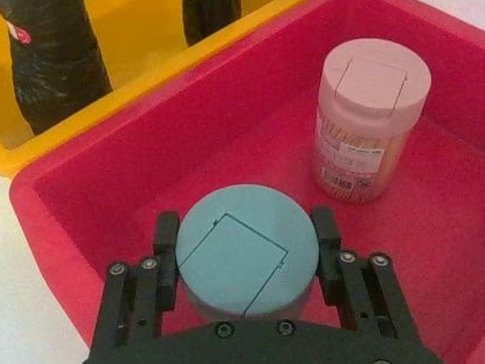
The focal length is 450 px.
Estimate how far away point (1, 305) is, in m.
0.232
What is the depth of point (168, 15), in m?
0.382
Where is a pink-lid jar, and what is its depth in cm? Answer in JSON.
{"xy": [376, 82], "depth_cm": 20.6}
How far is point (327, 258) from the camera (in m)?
0.145
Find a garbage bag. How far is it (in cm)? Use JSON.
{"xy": [58, 70], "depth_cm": 24.2}
